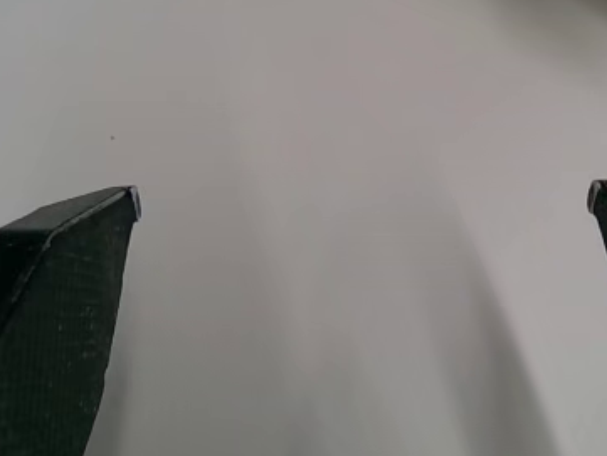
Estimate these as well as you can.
> What distance is point (x=385, y=293) from the camera at (millimetres)?
~151 mm
> Of the two, point (x=473, y=190) and point (x=116, y=207), which is closest to the camera?
point (x=116, y=207)
> Can you tell how far point (x=446, y=184) is from the camera (millimetres)?
~167 mm
> how far is it point (x=473, y=190) to point (x=385, y=293)
Measure in millimetres.
~37 mm
> Which is farther away in this picture, point (x=29, y=317) or point (x=392, y=323)?
point (x=392, y=323)
